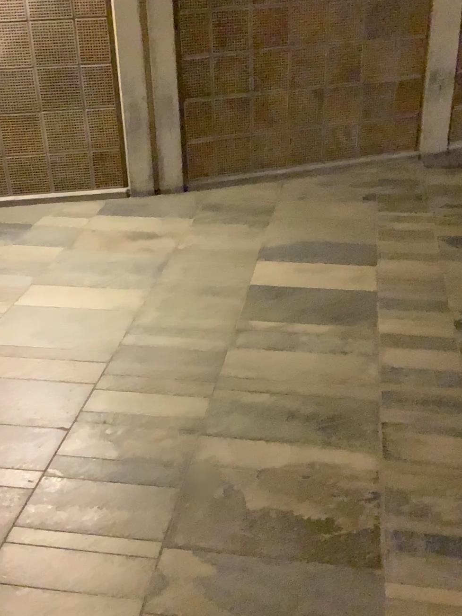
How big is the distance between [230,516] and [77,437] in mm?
653

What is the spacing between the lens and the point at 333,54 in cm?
474

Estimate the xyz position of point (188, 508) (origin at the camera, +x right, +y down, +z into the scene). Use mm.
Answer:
(-128, 594, 2241)

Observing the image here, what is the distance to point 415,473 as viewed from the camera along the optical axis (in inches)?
92.7

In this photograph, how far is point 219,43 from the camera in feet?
14.8

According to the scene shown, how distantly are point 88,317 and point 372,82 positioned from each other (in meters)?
2.69

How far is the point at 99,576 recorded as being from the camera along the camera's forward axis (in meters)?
2.02

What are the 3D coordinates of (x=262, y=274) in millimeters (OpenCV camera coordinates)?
(154, -164, 3680)

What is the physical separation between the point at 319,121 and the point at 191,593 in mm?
3629

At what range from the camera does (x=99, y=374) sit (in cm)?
293

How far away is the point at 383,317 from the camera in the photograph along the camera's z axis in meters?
3.26

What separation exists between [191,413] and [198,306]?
81cm

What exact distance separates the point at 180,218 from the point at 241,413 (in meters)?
1.97

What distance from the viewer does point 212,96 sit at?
4.64 meters

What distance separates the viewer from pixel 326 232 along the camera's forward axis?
415 centimetres

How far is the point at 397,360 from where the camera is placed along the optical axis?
9.67ft

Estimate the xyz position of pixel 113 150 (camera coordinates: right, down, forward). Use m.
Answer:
(-0.73, -0.97, 4.62)

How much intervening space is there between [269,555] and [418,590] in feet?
1.30
